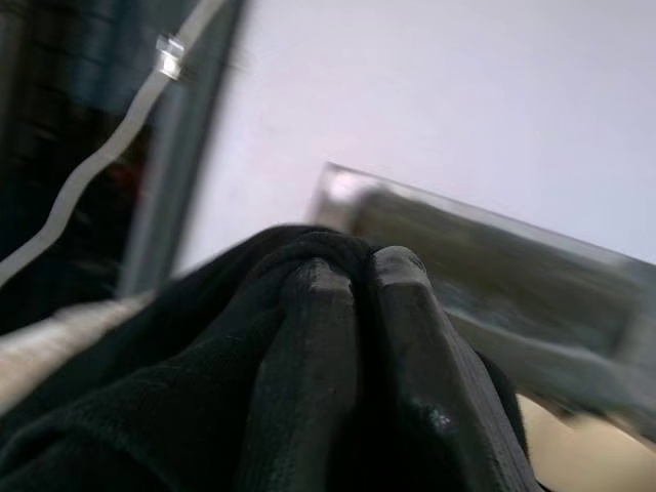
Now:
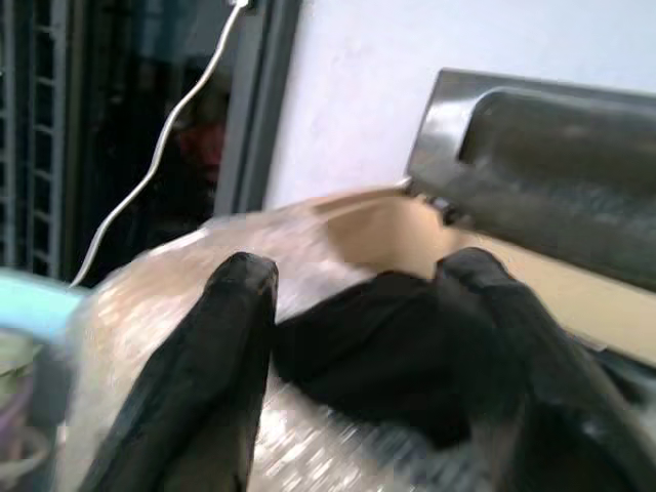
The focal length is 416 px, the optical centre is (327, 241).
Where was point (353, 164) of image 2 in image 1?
hidden
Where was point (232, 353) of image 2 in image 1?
on the gripper
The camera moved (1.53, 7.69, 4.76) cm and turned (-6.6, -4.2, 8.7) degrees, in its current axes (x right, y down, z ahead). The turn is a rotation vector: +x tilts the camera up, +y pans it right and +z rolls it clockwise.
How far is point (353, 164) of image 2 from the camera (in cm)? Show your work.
In image 1: hidden, so can't triangulate
Depth ≈ 69.8 cm
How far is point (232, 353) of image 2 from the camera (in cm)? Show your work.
In image 1: it moves with the camera, so can't triangulate
Depth ≈ 6.3 cm
